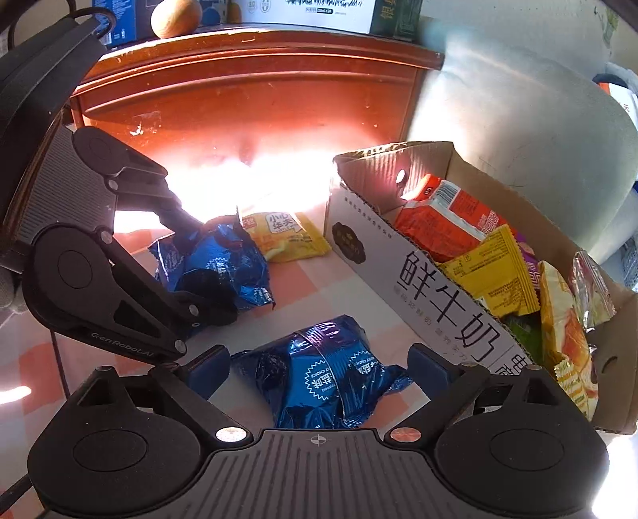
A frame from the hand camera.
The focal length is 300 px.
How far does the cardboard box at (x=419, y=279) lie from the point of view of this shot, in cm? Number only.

19.1

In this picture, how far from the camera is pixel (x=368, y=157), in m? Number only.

0.234

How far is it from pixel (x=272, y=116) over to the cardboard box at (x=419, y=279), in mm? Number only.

260

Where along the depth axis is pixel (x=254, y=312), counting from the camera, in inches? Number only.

8.6

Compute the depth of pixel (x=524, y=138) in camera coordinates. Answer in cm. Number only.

24.8

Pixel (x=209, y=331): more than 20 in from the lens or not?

No.

